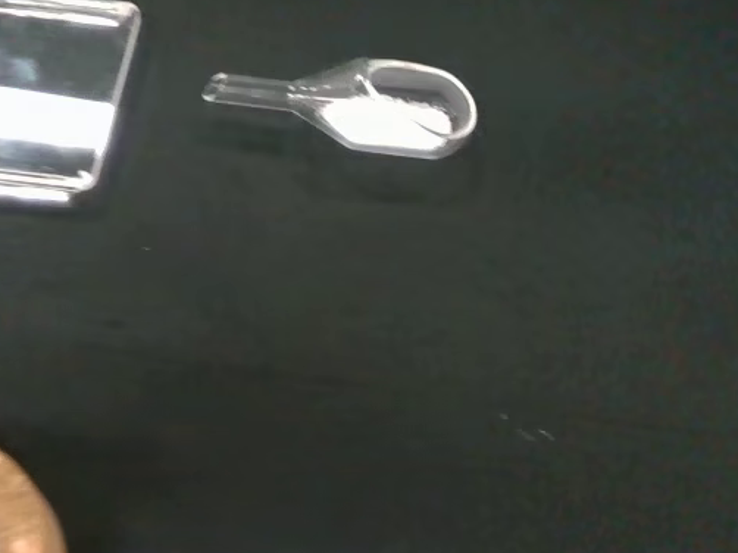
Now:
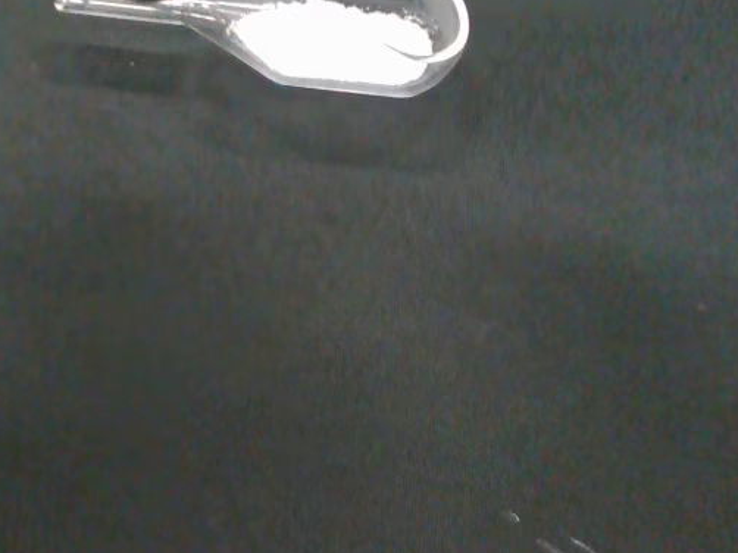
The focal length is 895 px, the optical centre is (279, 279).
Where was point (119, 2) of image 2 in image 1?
[245, 95]
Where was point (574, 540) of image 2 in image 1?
[540, 430]
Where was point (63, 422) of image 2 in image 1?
[224, 359]
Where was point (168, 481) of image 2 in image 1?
[290, 394]
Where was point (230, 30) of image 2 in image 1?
[319, 114]
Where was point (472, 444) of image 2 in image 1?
[478, 374]
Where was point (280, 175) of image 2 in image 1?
[353, 208]
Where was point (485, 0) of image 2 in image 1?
[487, 93]
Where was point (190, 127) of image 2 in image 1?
[293, 176]
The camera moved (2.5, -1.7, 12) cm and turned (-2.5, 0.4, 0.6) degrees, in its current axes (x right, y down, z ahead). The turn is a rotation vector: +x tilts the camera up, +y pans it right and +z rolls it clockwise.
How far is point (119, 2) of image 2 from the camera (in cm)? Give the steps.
Same point in image 1: (245, 95)
Lens distortion: small
Corrected for the turn = (245, 95) rotated by (2.5, -0.4, -0.6) degrees = (236, 54)
Shift in x = 236 − 119 = 117 px
Pixels from centre = 236 − 279 = -43 px
Depth = (focal length × move right − pixels from centre × move ahead) / shift = (895 × 2.5 − (-43) × 12) / 117 = (2237.5 − (-516)) / 117 = 2753.5 / 117 = 23.5 cm
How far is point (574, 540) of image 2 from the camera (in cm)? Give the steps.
Same point in image 1: (540, 430)
Lens distortion: small
Corrected for the turn = (540, 430) rotated by (2.5, -0.4, -0.6) degrees = (533, 387)
Shift in y = 387 − 540 = -153 px
Pixels from centre = 387 − 279 = 108 px
Depth = (focal length × move down − pixels from centre × move ahead) / shift = (895 × (-1.7) − 108 × 12) / (-153) = (-1521.5 − 1296) / (-153) = -2817.5 / (-153) = 18.4 cm
